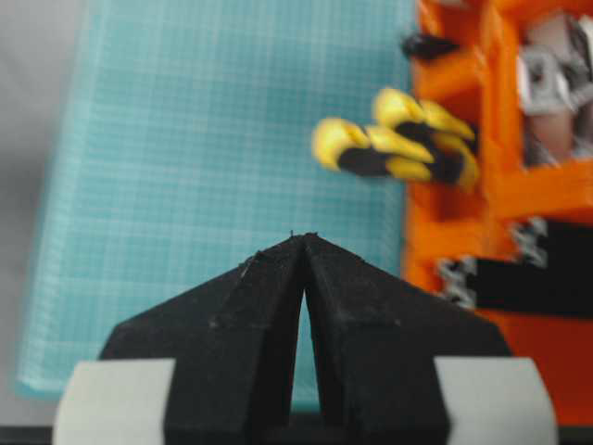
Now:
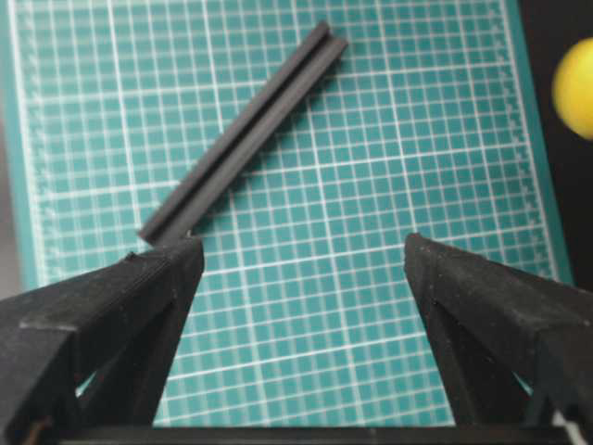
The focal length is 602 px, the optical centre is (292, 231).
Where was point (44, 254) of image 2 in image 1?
[74, 187]
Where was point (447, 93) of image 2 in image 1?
hidden
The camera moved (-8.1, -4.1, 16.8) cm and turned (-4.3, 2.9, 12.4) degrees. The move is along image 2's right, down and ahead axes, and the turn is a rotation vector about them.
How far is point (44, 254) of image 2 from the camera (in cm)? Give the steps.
Match in image 1: (74, 187)
Lens distortion: small
With the camera's turn undone = (74, 187) rotated by (4.3, -2.9, -12.4) degrees = (28, 193)
Parallax in y = 193 - 254 = -61 px
Pixels from centre = 193 - 231 = -38 px
Depth = (focal length * move down - pixels from centre * move ahead) / parallax = (602 * (-4.1) - (-38) * 16.8) / (-61) = (-2468.2 - (-638.4)) / (-61) = -1829.8 / (-61) = 30.0 cm
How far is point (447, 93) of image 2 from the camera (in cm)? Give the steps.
Match in image 1: hidden, so can't triangulate
Estimated depth: about 33.2 cm
